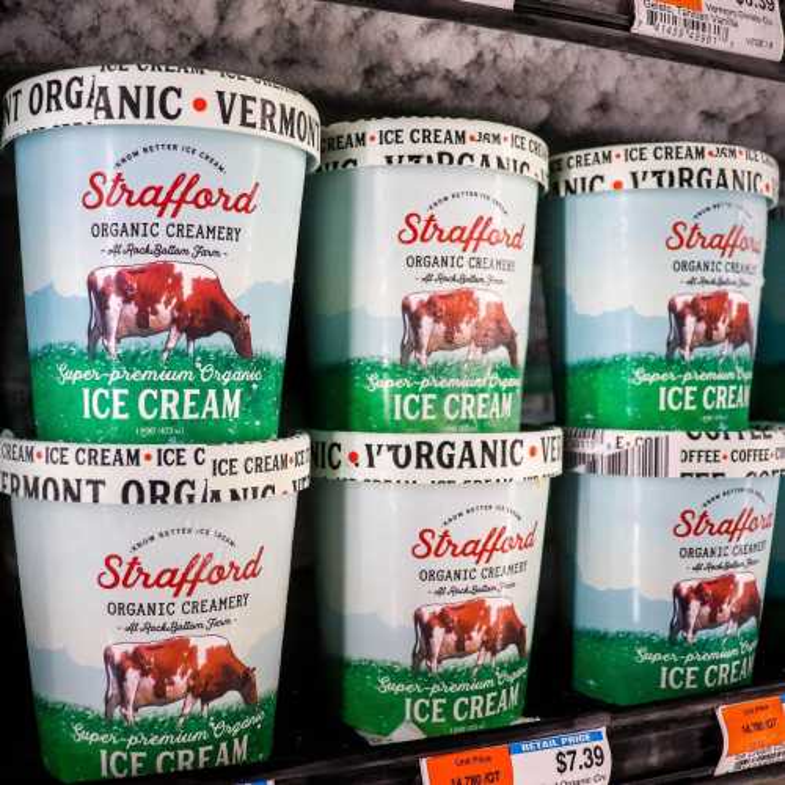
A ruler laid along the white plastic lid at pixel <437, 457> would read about 0.087 m.
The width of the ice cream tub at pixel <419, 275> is 0.112 m.
